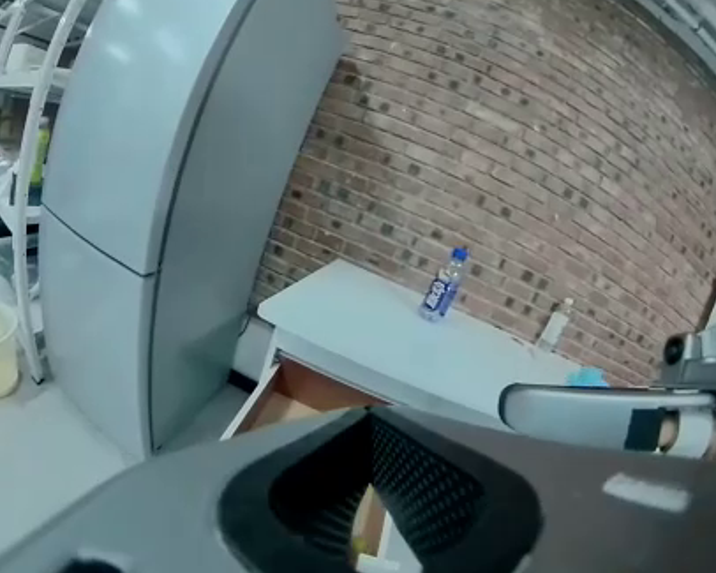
(1) Compared with the surface at 568,168, is the surface at 459,251 closer to the camera?
a. Yes
b. No
Solution: a
(2) How much is the distance from the surface at 489,171 to the surface at 568,168?
a. 0.88 metres
b. 0.33 metres
c. 0.20 metres
d. 0.54 metres
Solution: b
(3) The surface at 477,369 nearer to the lens than the surface at 489,171?
a. No
b. Yes
Solution: b
(4) how far away is the surface at 251,90 from the camera in this shot
a. 1.59 metres
b. 0.71 metres
c. 0.48 metres
d. 1.07 metres
Solution: c
(5) Range to the surface at 538,166?
a. 1.35 metres
b. 0.47 metres
c. 0.80 metres
d. 2.30 metres
Solution: c
(6) i need the depth for the surface at 528,81
a. 0.72 metres
b. 0.26 metres
c. 0.36 metres
d. 0.51 metres
Solution: a
